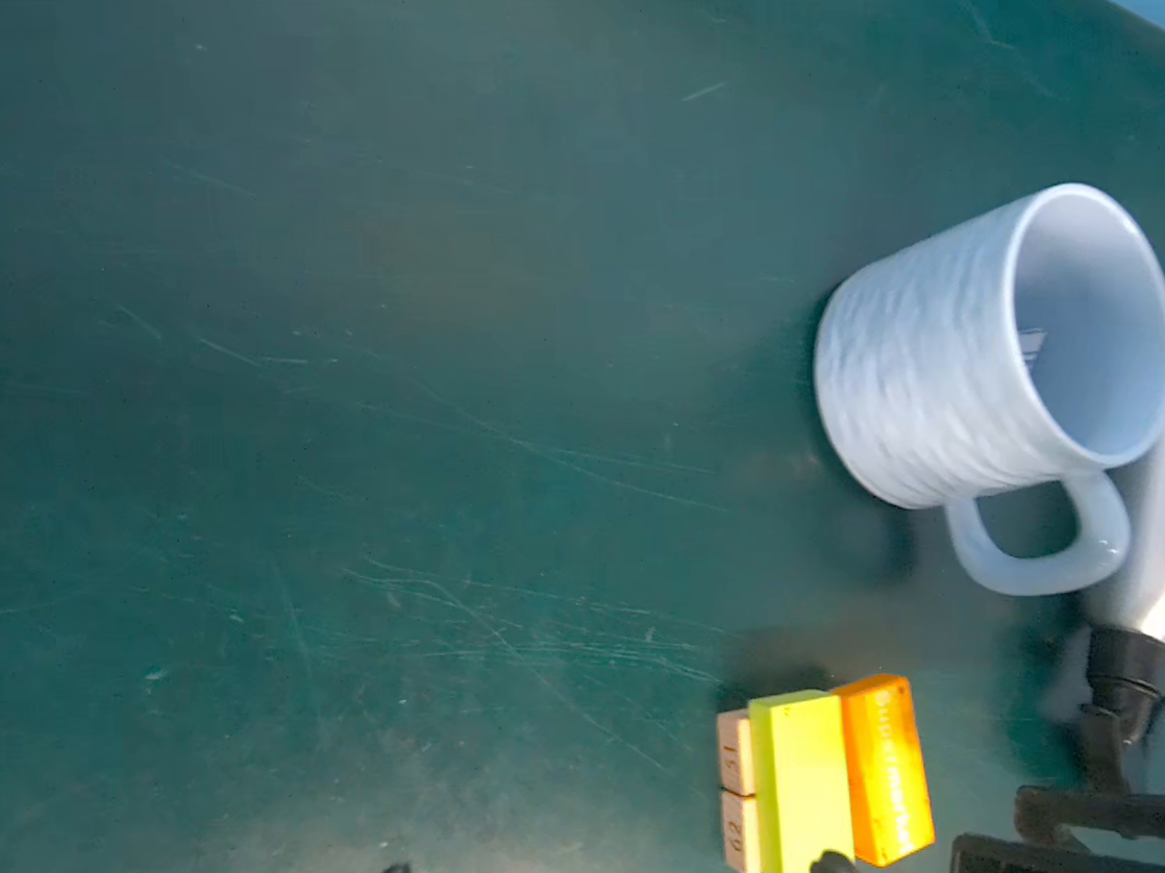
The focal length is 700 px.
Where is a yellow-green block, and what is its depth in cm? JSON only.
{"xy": [793, 723], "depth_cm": 24.2}
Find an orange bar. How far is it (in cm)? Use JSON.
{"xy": [884, 745], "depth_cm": 25.3}
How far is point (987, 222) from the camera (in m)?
0.237
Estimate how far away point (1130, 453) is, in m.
0.239
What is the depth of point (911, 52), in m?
0.333
